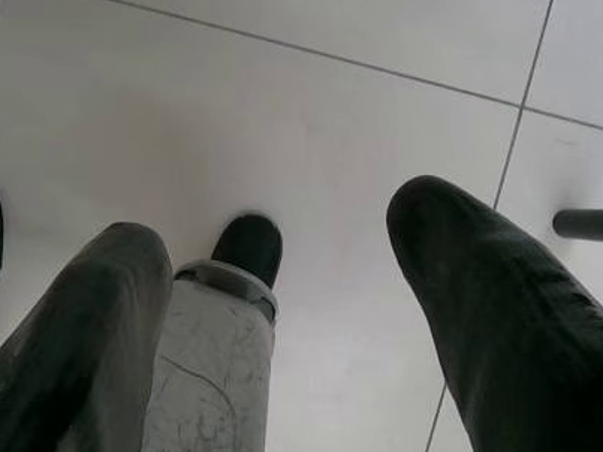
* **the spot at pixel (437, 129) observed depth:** 25.0 in
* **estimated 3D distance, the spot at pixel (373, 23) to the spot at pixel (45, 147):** 14.2 in
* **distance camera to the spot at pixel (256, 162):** 24.1 in
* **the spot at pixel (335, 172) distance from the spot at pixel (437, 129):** 4.5 in
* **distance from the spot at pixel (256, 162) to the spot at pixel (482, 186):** 9.1 in
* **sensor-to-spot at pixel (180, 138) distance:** 23.8 in
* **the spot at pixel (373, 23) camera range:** 24.6 in
